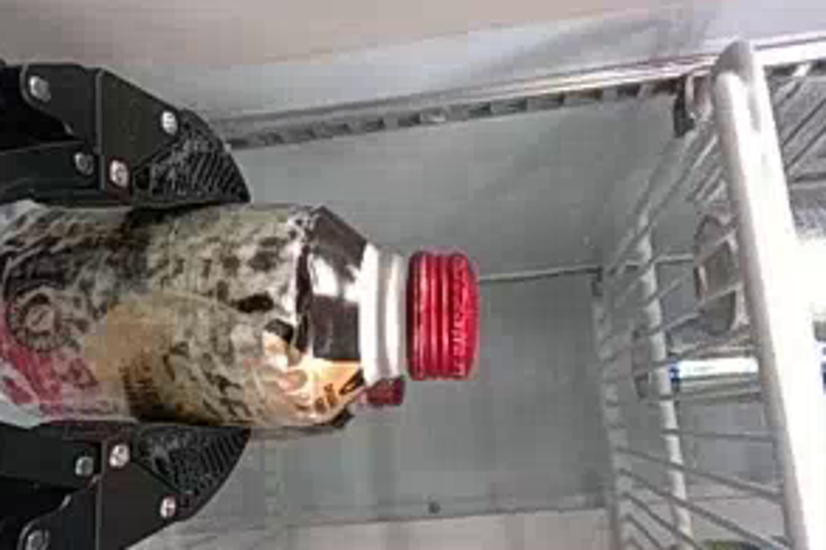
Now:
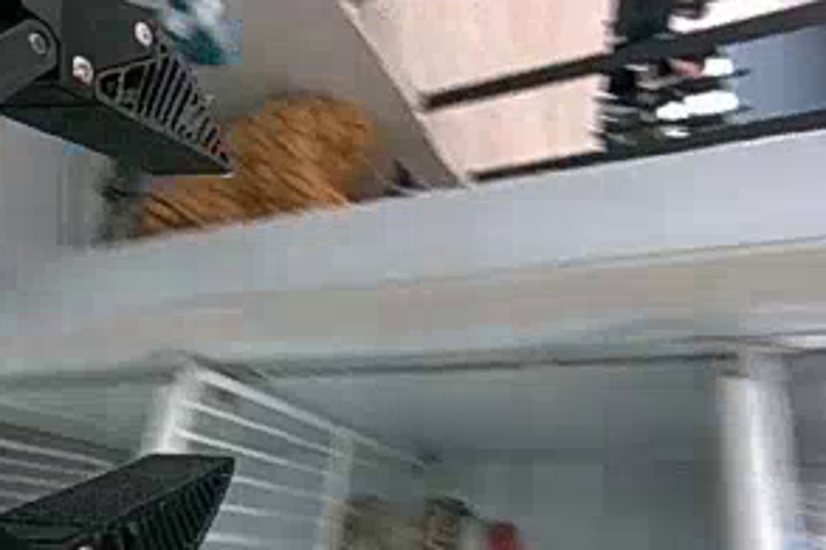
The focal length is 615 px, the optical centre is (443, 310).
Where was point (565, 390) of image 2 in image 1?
[469, 165]
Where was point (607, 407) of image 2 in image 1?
[505, 193]
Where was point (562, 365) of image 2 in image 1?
[481, 114]
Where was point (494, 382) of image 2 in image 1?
[388, 153]
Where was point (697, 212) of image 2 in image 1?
out of view
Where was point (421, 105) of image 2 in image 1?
out of view
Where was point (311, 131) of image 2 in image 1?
out of view
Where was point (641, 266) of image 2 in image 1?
out of view
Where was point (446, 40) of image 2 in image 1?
out of view
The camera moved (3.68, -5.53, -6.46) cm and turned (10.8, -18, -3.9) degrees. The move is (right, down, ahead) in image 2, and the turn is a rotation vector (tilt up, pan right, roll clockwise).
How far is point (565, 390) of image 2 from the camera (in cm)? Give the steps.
Same point in image 1: (469, 165)
Lens distortion: small
Without the rotation = (469, 165) rotated by (-10.8, 18, 3.9) degrees = (675, 288)
Disparity in x = 675 - 565 = 110 px
Pixels from centre = 675 - 443 = 232 px
Depth = (focal length * move right - pixels from centre * move ahead) / disparity = (615 * 3.68 - 232 * (-6.46)) / 110 = (2263.2 - (-1498.72)) / 110 = 3761.92 / 110 = 34.2 cm
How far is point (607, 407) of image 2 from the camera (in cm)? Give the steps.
Same point in image 1: (505, 193)
Lens distortion: small
Without the rotation = (505, 193) rotated by (-10.8, 18, 3.9) degrees = (716, 318)
Disparity in x = 716 - 607 = 109 px
Pixels from centre = 716 - 443 = 273 px
Depth = (focal length * move right - pixels from centre * move ahead) / disparity = (615 * 3.68 - 273 * (-6.46)) / 109 = (2263.2 - (-1763.58)) / 109 = 4026.78 / 109 = 36.9 cm
